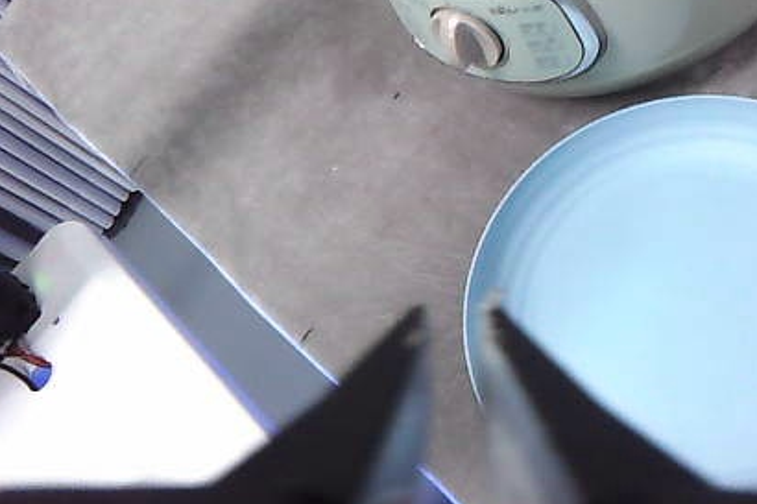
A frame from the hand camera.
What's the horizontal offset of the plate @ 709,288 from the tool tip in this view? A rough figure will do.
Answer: Lining my fingers up with the plate @ 709,288 takes a sideways move of 115 mm to the right.
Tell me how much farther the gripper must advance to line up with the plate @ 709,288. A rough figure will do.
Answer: Projected onto the approach axis, the distance from the fingertips to the plate @ 709,288 comes to 216 mm.
